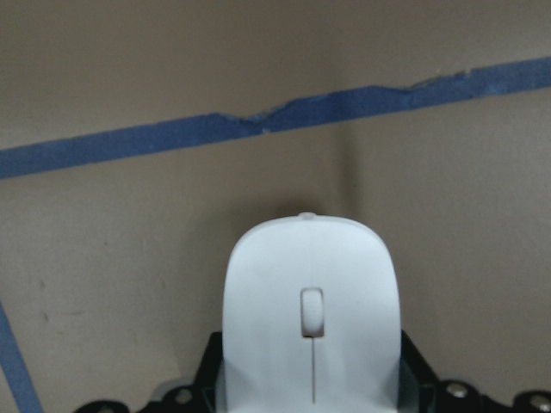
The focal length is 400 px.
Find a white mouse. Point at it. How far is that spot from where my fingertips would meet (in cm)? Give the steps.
Where the fingertips would meet: at (306, 350), depth: about 16.0 cm
White mouse: at (311, 329), depth: about 12.7 cm
Forward = object depth - fingertip depth = 12.7 - 16.0 = -3.3 cm
Right of the fingertips: about -0.1 cm
Down from the fingertips: about -1.9 cm
Straight-line distance = sqrt(forward^2 + right^2 + down^2) = sqrt((-3.3)^2 + (-0.1)^2 + (-1.9)^2) = 3.8 cm
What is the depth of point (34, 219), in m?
0.15
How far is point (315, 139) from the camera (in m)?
0.14
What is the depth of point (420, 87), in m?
0.14
